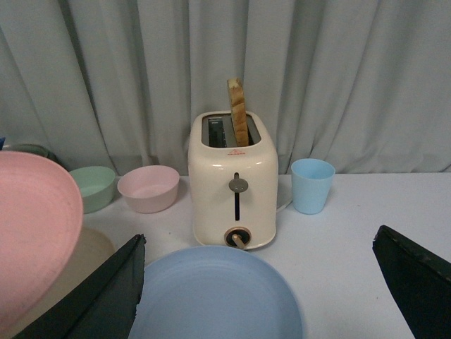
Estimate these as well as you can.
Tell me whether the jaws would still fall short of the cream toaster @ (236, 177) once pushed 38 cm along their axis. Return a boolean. False
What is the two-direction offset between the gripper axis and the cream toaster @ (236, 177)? 0.5 cm to the right / 11.7 cm down
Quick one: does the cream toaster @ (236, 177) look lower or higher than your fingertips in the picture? Higher
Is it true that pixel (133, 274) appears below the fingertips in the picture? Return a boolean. True
